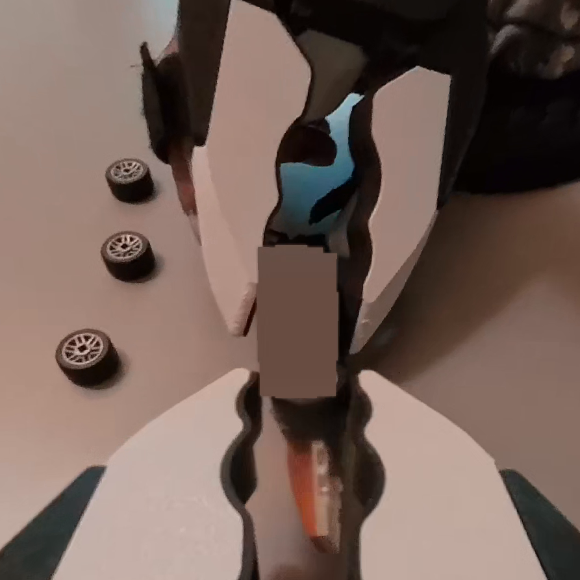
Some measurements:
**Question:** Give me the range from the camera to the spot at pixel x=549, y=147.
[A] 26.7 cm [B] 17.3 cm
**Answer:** [A] 26.7 cm

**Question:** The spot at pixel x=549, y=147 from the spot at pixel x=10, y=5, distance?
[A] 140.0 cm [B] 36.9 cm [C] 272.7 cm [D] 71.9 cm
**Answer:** [B] 36.9 cm

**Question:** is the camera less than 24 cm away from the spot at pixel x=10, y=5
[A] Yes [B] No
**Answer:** [B] No

